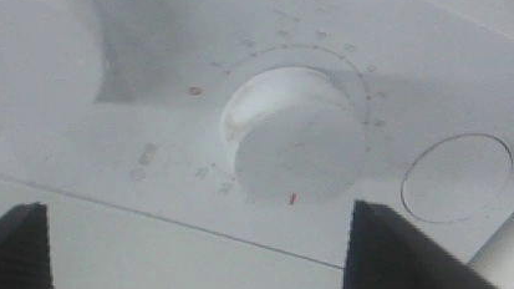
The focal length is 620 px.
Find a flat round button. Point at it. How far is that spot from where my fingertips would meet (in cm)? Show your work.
Where the fingertips would meet: at (196, 250), depth ≈ 12.0 cm
Flat round button: at (457, 177), depth ≈ 18.9 cm
Forward = object depth - fingertip depth = 18.9 - 12.0 = 6.9 cm
Right of the fingertips ≈ 7.9 cm
Down from the fingertips ≈ -0.5 cm
Distance = √(forward² + right² + down²) = √(6.9² + 7.9² + (-0.5)²) = 10.5 cm
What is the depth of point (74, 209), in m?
0.182
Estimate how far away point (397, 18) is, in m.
0.159
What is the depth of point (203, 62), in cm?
15.9
